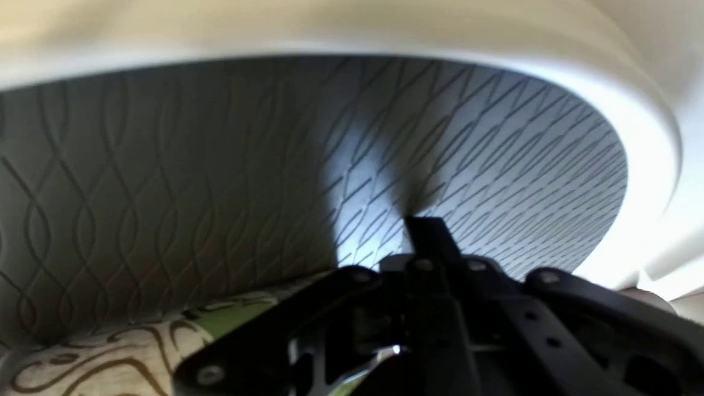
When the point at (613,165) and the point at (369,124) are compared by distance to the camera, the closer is the point at (369,124).
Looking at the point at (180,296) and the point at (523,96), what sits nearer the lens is the point at (523,96).
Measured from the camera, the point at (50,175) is 10.0 cm away.
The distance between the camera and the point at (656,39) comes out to 15.8 cm.
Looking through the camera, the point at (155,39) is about 8.3 cm away.
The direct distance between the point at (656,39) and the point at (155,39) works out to 16.3 cm.
